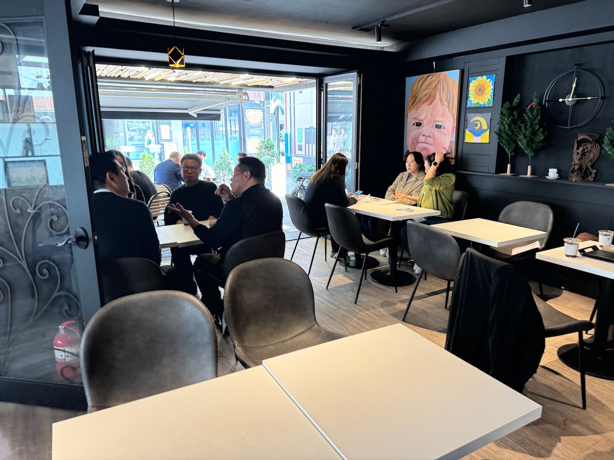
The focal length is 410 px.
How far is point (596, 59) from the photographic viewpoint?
3795 mm

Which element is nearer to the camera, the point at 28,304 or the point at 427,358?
the point at 427,358

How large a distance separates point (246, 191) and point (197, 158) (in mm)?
1340

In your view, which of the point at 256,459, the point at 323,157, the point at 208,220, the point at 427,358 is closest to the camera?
the point at 256,459

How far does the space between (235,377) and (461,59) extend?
482cm

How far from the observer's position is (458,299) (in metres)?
2.17

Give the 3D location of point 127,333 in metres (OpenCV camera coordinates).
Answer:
(-0.68, 0.39, 1.54)

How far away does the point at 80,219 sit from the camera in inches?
82.7

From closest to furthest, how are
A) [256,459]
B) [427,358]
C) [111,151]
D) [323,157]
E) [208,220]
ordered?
[256,459] → [427,358] → [111,151] → [208,220] → [323,157]

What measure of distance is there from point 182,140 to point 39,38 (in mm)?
11223

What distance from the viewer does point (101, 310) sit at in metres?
1.52

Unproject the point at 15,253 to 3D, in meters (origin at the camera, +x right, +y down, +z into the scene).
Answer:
(-1.61, 0.13, 2.25)

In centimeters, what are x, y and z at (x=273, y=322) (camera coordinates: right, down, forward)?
(-16, 46, 202)

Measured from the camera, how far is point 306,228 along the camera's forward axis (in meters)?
4.43

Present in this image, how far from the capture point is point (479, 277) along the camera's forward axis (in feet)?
6.70

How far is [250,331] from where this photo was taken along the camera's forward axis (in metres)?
1.96

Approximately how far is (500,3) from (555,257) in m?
2.52

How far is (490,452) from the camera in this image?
1.98 metres

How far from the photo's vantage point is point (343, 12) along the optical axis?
13.2 feet

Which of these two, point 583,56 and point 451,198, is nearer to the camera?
point 583,56

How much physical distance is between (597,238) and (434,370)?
3.05 metres

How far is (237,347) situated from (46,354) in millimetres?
1302

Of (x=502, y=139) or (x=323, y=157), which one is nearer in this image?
(x=502, y=139)
